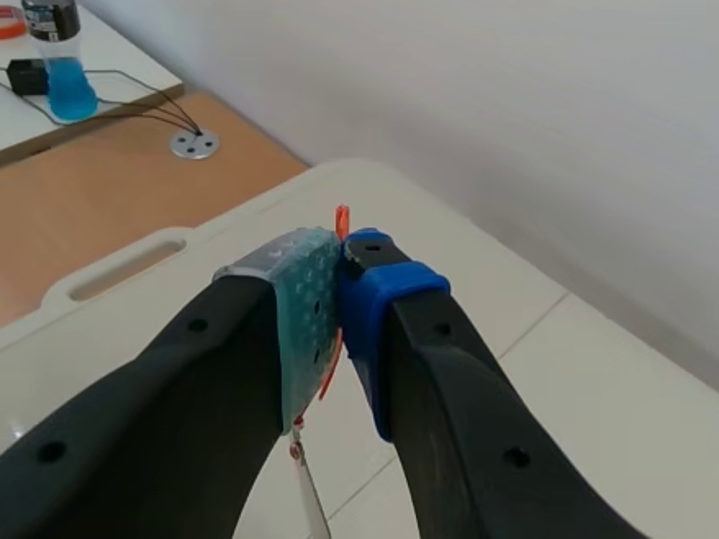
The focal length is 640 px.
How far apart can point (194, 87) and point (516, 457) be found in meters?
1.142

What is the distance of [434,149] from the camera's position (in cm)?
78.8

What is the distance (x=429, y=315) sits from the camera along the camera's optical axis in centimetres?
9.7

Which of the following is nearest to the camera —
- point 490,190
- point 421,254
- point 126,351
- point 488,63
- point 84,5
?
point 126,351

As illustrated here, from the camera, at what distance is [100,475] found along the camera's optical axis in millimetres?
66

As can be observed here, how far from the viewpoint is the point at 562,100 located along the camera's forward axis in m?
0.626

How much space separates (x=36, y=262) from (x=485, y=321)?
0.588m

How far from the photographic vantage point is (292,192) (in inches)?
24.56

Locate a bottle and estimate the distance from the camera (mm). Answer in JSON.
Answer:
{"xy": [53, 9], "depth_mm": 878}

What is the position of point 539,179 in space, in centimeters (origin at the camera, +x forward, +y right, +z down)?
(69.6, 19.9, -10.0)

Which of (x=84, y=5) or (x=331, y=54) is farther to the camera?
(x=84, y=5)

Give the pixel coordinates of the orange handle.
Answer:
[338,344]

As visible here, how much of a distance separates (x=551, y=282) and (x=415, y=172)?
0.313m

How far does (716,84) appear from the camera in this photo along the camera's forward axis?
51.2 cm

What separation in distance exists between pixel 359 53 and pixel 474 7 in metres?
0.192

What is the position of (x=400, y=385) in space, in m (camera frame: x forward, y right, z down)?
(0.099, 0.006, 0.018)

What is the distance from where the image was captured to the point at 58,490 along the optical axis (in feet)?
0.203

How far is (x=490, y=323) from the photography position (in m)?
0.534

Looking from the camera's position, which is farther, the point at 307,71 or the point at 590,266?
the point at 307,71
